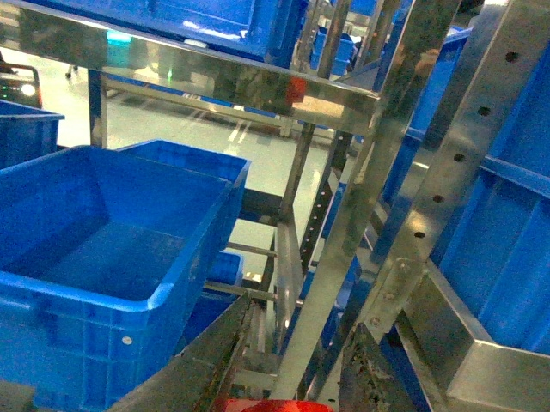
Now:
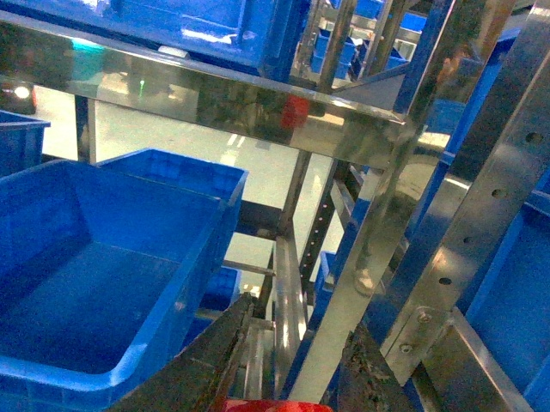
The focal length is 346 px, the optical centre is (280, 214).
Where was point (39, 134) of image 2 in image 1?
[55, 126]
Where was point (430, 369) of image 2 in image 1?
[409, 314]
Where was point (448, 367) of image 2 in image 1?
[423, 309]
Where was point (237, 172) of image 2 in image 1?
[240, 161]
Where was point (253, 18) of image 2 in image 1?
[260, 16]
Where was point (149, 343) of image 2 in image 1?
[174, 285]
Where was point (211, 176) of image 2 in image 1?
[216, 165]
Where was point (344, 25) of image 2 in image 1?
[340, 22]
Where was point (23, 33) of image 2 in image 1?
[86, 29]
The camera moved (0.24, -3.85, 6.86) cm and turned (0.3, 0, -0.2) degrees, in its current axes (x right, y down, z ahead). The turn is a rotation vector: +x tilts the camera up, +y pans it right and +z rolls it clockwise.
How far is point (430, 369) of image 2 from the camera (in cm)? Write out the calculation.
In image 1: (409, 314)
Lens distortion: small
With the camera's turn undone = (409, 314) rotated by (-0.3, 0, 0.2) degrees = (409, 316)
Parallax in y = 316 - 369 = -53 px
Pixels from centre = 316 - 214 = 102 px
Depth = (focal length * move down - pixels from centre * move ahead) / parallax = (346 * (-3.85) - 102 * 6.86) / (-53) = (-1332.1 - 699.72) / (-53) = -2031.82 / (-53) = 38.3 cm
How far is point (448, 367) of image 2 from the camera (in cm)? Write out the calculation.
In image 1: (423, 309)
Lens distortion: small
With the camera's turn undone = (423, 309) rotated by (-0.3, 0, 0.2) degrees = (423, 311)
Parallax in y = 311 - 367 = -56 px
Pixels from centre = 311 - 214 = 97 px
Depth = (focal length * move down - pixels from centre * move ahead) / parallax = (346 * (-3.85) - 97 * 6.86) / (-56) = (-1332.1 - 665.42) / (-56) = -1997.52 / (-56) = 35.7 cm
